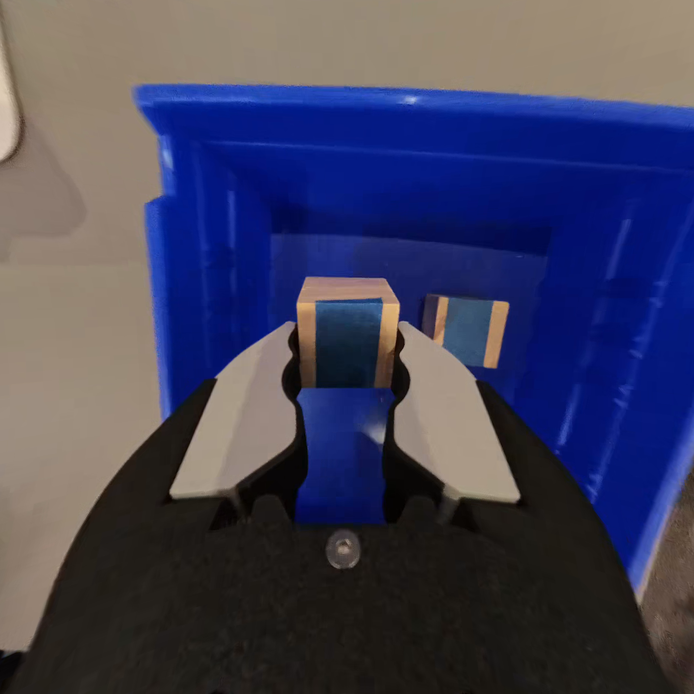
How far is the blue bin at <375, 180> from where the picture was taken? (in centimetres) About 14.3 cm.
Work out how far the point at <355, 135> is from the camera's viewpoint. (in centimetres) About 10.9 cm.
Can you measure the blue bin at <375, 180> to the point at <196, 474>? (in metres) About 0.143 m.
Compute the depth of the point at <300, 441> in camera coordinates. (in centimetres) About 7.3 cm.
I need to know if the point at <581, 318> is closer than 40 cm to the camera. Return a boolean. True
